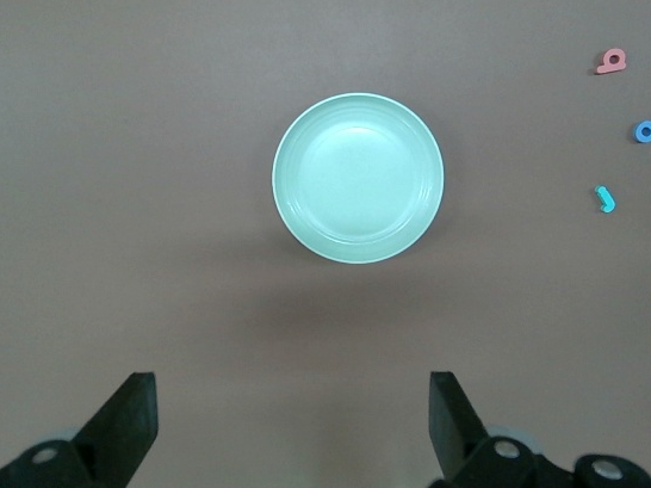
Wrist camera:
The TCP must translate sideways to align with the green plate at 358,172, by 0.051 m right.
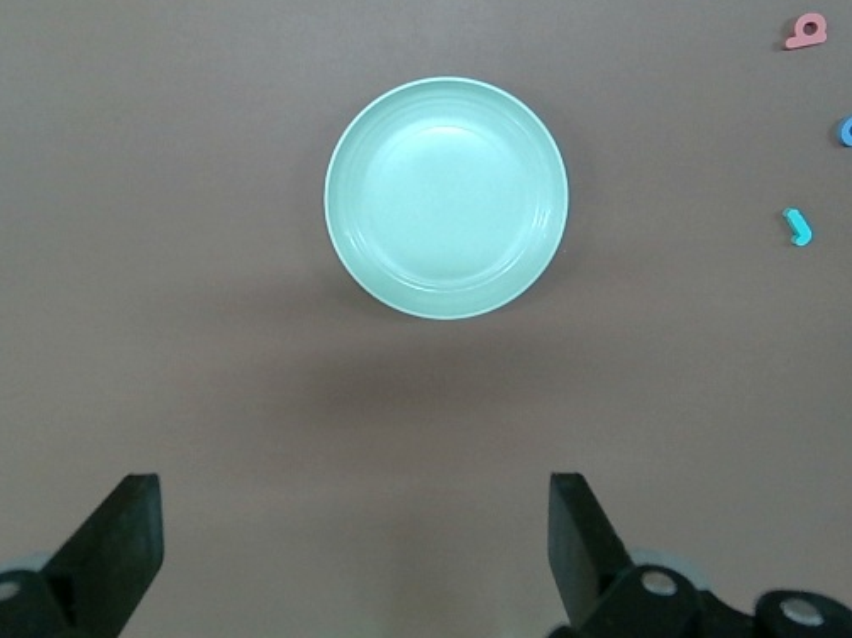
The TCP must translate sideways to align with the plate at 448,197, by 0.051 m right.
